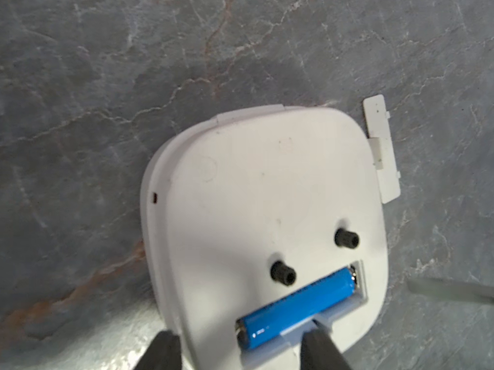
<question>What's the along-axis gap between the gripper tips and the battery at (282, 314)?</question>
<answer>1.6 cm from the fingertips.</answer>
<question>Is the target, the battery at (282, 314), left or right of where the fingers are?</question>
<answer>Should be right.</answer>
